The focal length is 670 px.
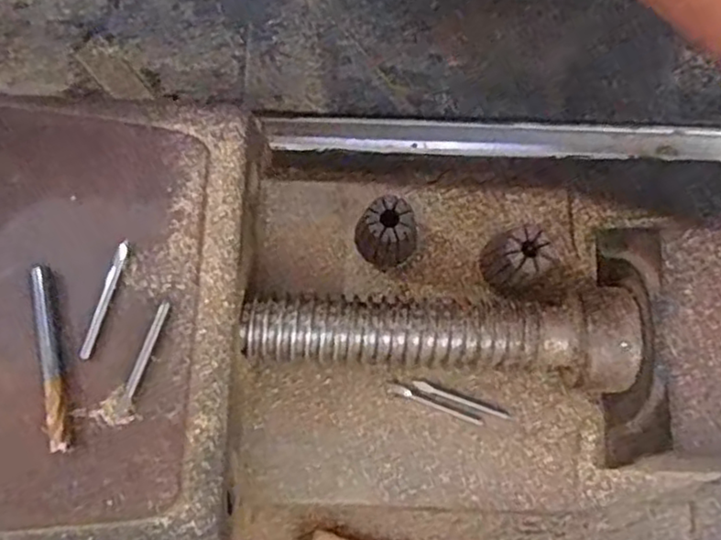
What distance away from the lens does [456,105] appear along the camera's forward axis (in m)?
0.307

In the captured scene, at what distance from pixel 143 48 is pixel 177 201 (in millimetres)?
155

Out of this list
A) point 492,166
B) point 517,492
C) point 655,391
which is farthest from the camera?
point 492,166

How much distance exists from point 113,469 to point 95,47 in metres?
0.215

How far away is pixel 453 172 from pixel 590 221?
8.2 centimetres

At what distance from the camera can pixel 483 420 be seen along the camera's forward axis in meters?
0.216

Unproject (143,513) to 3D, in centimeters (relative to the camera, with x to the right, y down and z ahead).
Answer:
(-5.6, 6.3, 17.3)

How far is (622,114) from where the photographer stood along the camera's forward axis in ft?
1.016

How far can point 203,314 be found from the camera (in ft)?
0.599

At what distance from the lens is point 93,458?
17.4cm

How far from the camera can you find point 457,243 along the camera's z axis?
0.228m

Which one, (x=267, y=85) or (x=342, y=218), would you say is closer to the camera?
(x=342, y=218)

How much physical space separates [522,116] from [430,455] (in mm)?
168

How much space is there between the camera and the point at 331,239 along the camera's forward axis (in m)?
0.227

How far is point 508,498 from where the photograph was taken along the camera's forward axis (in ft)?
0.698

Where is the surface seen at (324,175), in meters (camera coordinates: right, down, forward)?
(-0.016, -0.043, 0.299)

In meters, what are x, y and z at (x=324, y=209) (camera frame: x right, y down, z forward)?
(-0.013, -0.021, 0.230)

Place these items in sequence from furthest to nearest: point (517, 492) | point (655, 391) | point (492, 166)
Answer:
point (492, 166) → point (517, 492) → point (655, 391)

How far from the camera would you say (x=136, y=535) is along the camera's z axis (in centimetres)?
17.2

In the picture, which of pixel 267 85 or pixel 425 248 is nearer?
pixel 425 248

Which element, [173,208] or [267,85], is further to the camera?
[267,85]

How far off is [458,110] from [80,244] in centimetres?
18.7

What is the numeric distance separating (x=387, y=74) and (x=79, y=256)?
0.177 m
